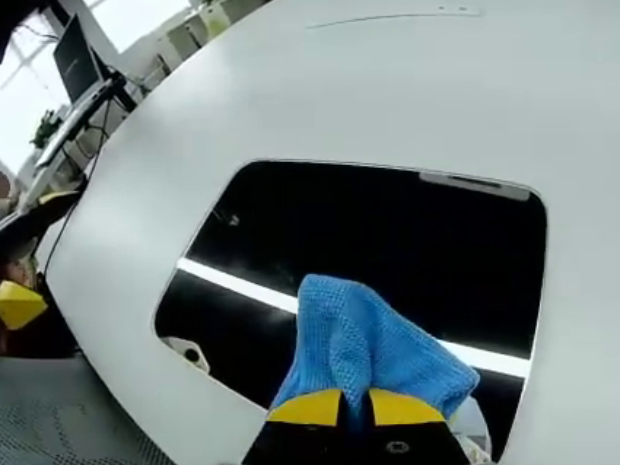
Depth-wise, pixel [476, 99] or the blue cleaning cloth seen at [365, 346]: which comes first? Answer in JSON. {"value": "blue cleaning cloth seen at [365, 346]"}
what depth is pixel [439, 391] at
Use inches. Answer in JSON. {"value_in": 4}
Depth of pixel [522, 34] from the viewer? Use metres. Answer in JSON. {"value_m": 0.26}
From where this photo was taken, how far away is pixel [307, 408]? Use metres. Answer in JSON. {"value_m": 0.09}
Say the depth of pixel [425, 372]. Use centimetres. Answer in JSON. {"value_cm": 10}
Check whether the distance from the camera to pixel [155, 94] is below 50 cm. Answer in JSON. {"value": false}
